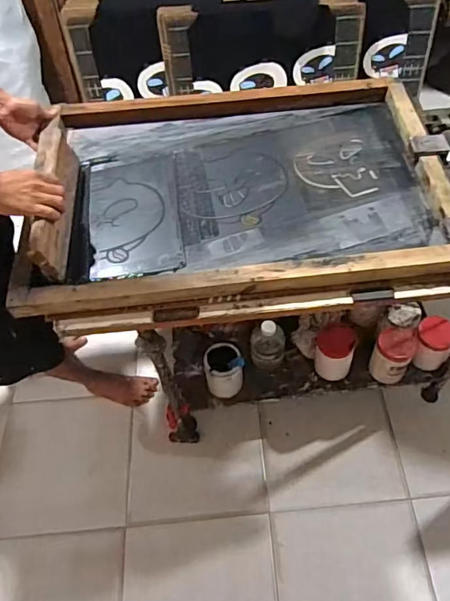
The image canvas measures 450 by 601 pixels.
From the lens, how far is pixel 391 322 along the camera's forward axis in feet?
4.39

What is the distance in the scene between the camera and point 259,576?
4.309 ft

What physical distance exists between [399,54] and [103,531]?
2168mm

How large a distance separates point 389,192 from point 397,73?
144.2 centimetres

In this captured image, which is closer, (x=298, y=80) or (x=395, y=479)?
(x=395, y=479)

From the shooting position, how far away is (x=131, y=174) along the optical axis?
1106mm

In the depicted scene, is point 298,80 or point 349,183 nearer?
point 349,183

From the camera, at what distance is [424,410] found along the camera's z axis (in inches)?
59.88

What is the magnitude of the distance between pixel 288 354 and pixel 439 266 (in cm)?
65.5

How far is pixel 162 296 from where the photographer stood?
34.60 inches

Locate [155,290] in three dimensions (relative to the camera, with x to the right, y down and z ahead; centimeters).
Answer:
(-12.3, -1.9, 87.3)

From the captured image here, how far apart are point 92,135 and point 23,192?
1.300 ft

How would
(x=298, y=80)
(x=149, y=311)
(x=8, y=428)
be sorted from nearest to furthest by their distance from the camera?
(x=149, y=311) → (x=8, y=428) → (x=298, y=80)

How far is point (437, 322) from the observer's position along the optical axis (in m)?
1.31

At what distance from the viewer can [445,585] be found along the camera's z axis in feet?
4.15

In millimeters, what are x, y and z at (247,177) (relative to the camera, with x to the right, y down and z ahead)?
(51, -276, 1075)

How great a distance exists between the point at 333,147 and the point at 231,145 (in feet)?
0.78

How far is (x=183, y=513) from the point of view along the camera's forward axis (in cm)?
141.0

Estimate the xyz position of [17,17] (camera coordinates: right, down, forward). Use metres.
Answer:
(-0.789, -1.081, 1.860)

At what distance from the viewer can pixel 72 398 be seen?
1.64 meters

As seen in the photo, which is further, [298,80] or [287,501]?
[298,80]

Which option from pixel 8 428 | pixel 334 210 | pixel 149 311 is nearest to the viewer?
pixel 149 311

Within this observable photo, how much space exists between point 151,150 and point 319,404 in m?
0.92
